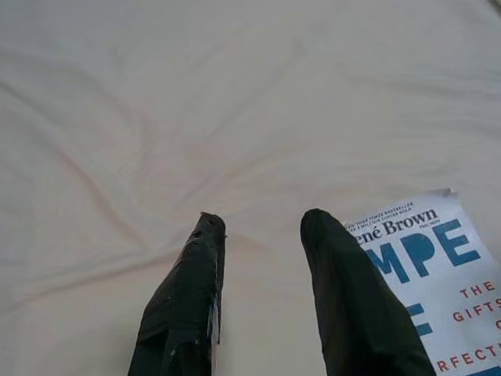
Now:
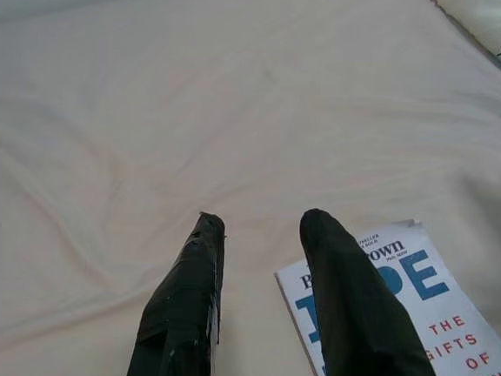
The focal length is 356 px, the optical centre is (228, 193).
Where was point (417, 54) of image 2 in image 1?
[451, 32]
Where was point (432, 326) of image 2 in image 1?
[463, 290]
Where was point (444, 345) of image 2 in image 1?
[475, 307]
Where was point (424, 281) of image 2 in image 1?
[456, 249]
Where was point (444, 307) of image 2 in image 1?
[475, 273]
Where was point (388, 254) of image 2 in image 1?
[421, 222]
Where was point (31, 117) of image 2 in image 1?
[60, 77]
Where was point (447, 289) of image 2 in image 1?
[478, 257]
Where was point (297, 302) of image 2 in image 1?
hidden
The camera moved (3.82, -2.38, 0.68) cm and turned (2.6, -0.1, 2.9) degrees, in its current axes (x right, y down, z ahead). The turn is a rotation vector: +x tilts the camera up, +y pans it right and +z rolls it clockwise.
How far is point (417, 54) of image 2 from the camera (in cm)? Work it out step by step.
Same point in image 1: (451, 32)
Lens distortion: small
With the camera's turn undone = (451, 32) rotated by (-2.6, 0.1, -2.9) degrees = (440, 40)
Parallax in x = 440 - 417 = 23 px
Pixels from centre = 440 - 228 = 212 px
Depth = (focal length * move right - pixels from centre * move ahead) / parallax = (356 * 3.82 - 212 * 0.68) / 23 = (1359.92 - 144.16) / 23 = 1215.76 / 23 = 52.9 cm
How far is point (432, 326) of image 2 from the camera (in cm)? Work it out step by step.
Same point in image 1: (463, 290)
Lens distortion: small
With the camera's turn undone = (463, 290) rotated by (-2.6, 0.1, -2.9) degrees = (472, 295)
Parallax in x = 472 - 432 = 40 px
Pixels from centre = 472 - 228 = 244 px
Depth = (focal length * move right - pixels from centre * move ahead) / parallax = (356 * 3.82 - 244 * 0.68) / 40 = (1359.92 - 165.92) / 40 = 1194 / 40 = 29.9 cm
